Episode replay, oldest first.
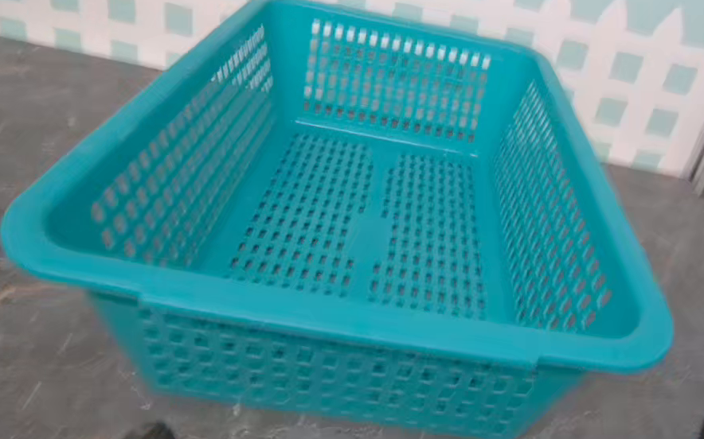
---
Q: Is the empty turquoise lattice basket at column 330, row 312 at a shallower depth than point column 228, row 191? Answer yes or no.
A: Yes.
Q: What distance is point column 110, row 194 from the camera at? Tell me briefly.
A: Point column 110, row 194 sits about 26.2 cm away.
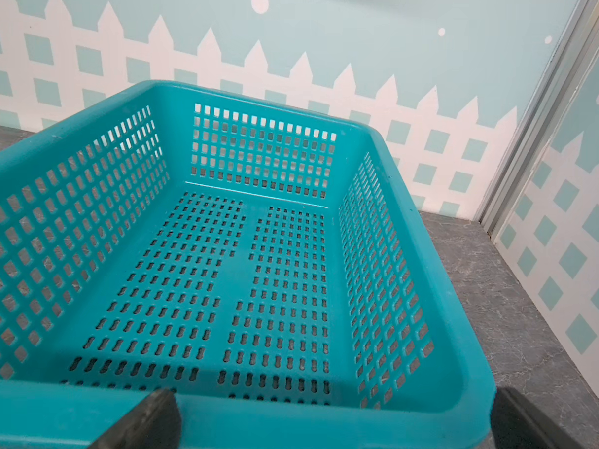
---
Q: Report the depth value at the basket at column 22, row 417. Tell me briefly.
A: 10.3 cm from the camera.
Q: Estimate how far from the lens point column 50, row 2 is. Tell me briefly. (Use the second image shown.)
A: Looks like 43.5 cm.
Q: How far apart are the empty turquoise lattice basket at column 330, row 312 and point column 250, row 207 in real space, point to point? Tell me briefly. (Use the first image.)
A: approx 21.9 cm
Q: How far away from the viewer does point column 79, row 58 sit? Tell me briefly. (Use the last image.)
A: Depth: 46.4 cm.
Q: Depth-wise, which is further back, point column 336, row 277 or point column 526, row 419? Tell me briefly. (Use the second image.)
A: Point column 336, row 277, I'd say.
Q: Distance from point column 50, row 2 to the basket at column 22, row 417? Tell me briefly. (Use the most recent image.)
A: Just about 50.2 cm.
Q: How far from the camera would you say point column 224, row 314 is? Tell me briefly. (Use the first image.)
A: 19.6 cm from the camera.
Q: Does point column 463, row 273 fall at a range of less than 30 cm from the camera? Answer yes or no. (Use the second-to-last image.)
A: No.
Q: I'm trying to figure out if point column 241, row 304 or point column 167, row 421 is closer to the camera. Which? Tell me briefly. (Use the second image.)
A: Point column 167, row 421 is closer.
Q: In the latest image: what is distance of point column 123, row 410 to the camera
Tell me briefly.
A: Approximately 10.8 cm.
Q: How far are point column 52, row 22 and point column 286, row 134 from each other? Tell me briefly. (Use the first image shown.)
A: 32.8 cm
